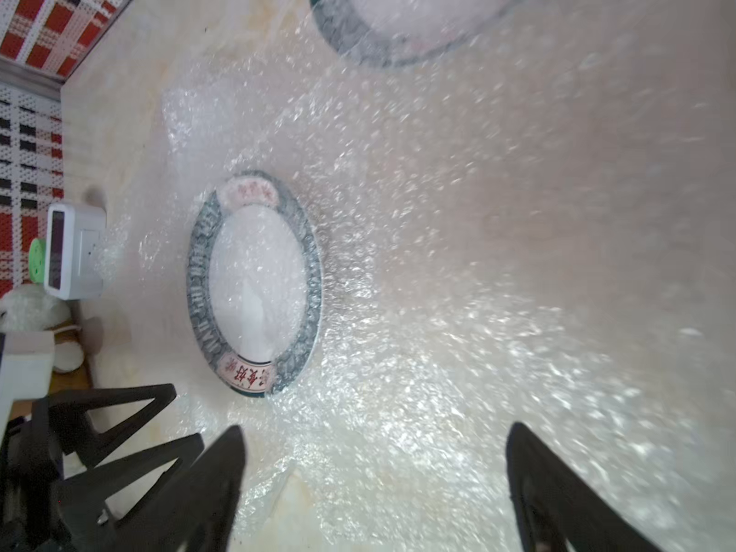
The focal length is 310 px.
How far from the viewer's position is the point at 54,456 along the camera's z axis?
0.699 ft

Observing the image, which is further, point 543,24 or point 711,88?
point 543,24

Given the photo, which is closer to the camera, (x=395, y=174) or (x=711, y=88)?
(x=711, y=88)

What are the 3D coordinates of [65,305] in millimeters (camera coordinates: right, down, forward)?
(-523, 48, 534)

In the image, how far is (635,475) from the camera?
15.9cm

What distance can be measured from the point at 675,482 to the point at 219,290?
14.24 inches

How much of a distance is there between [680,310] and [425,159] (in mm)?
159

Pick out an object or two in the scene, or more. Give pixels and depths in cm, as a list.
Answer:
- bubble wrap (451, 287): 20.5 cm

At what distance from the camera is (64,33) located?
0.54m

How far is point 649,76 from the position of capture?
0.518ft

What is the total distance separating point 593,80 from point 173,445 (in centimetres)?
35.2

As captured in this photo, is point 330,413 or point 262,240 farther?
point 262,240

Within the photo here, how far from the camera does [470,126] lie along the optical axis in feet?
0.66

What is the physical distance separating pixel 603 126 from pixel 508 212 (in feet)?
0.20

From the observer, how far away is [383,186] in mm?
230

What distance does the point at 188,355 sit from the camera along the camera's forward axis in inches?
13.93

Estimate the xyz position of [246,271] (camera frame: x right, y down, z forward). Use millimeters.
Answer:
(-119, -4, 304)

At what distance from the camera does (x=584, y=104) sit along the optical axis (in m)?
0.17
